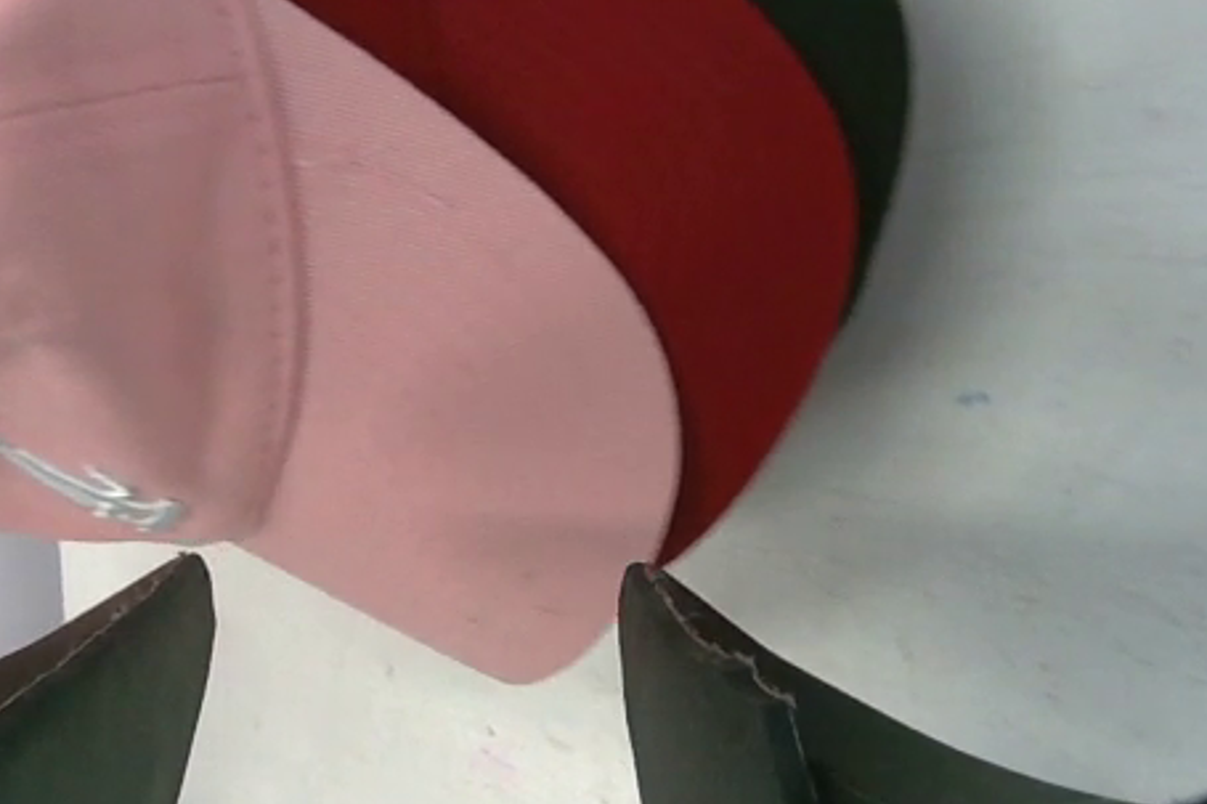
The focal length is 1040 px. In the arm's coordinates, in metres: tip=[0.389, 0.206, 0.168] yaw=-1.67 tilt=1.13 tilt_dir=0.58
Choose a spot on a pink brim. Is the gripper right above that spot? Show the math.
Pink brim: pixel (484, 534)
Going straight down, the gripper lands at: (947, 505)
Error right in the picture ≈ -0.032 m
Error up in the picture ≈ 0.000 m
Picture right, in the arm's axes = (cos(yaw), sin(yaw)) = (cos(-1.67), sin(-1.67)) = (-0.099, -0.995)
Picture up, in the arm's axes = (-sin(yaw), cos(yaw)) = (0.995, -0.099)
Move = error right × picture right + error up × picture up = -0.032 × (-0.099, -0.995) + 0.000 × (0.995, -0.099) = (0.003, 0.032) m
Goal = tip + move = (0.389, 0.206) + (0.003, 0.032) = (0.392, 0.238) m
Distance to move = √(0.003² + 0.032²) = 0.032 m
Lined up (within 0.02 m)? 0.032 ≥ 0.02, so no
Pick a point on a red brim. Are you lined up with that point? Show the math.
Red brim: pixel (590, 110)
Going straight down, the gripper lands at: (947, 505)
Error right in the picture ≈ -0.004 m
Error up in the picture ≈ 0.073 m
Picture right, in the arm's axes = (cos(yaw), sin(yaw)) = (cos(-1.67), sin(-1.67)) = (-0.099, -0.995)
Picture up, in the arm's axes = (-sin(yaw), cos(yaw)) = (0.995, -0.099)
Move = error right × picture right + error up × picture up = -0.004 × (-0.099, -0.995) + 0.073 × (0.995, -0.099) = (0.073, -0.003) m
Goal = tip + move = (0.389, 0.206) + (0.073, -0.003) = (0.462, 0.203) m
Distance to move = √(0.073² + (-0.003)²) = 0.073 m
Lined up (within 0.02 m)? 0.073 ≥ 0.02, so no
